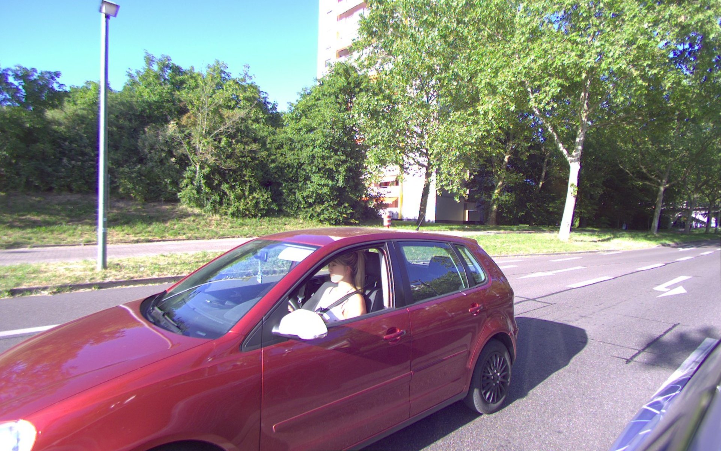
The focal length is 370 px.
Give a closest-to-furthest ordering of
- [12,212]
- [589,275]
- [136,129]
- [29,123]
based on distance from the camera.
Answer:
[589,275] → [12,212] → [29,123] → [136,129]

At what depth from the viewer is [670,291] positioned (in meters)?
8.37

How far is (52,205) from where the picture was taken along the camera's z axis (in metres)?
16.4

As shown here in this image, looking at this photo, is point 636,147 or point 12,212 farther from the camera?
point 636,147

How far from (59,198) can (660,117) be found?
3190 cm

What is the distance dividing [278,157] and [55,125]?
10767 mm

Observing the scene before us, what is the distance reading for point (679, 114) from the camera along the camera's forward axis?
70.9ft

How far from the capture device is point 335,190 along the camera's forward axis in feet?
73.8

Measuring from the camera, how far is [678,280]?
992 cm

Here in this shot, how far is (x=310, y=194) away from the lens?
2178 centimetres

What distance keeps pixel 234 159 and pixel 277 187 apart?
117 inches

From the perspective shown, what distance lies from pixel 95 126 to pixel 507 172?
32.4m

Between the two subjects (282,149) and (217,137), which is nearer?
(217,137)

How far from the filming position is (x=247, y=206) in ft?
66.4

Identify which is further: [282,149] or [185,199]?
[282,149]

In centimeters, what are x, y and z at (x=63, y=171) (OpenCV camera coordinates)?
(-1370, -224, 1746)

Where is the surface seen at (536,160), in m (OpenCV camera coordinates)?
(19.34, -6.29, 39.90)

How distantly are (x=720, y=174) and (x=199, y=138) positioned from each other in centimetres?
5350

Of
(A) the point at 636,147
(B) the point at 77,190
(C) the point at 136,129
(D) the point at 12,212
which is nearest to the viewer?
(D) the point at 12,212

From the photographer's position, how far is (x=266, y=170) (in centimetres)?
2184

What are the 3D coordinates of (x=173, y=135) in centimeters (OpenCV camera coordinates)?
(-991, -446, 2026)

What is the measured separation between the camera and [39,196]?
661 inches

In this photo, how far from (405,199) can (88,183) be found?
3579 cm
